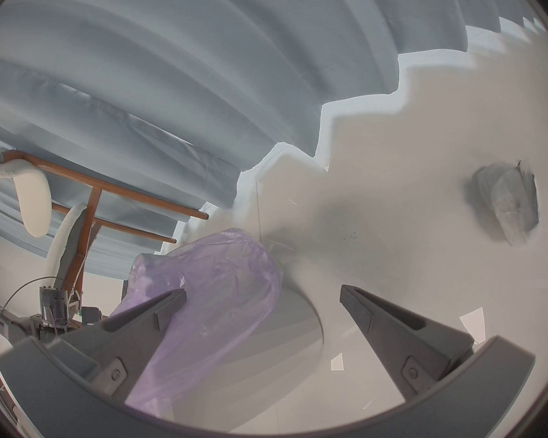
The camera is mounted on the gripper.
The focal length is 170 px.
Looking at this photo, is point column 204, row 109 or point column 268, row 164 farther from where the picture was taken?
Point column 268, row 164.
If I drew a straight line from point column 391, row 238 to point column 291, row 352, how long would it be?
Straight line: 194 mm.
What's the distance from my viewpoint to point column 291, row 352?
The depth is 172 mm.
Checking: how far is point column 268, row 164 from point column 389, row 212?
Roughly 301 mm.
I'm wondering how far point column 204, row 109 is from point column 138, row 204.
About 415 mm.
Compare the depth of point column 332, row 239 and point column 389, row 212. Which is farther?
Point column 332, row 239, it's more distant.
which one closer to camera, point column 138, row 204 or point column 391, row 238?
Point column 391, row 238 is closer.
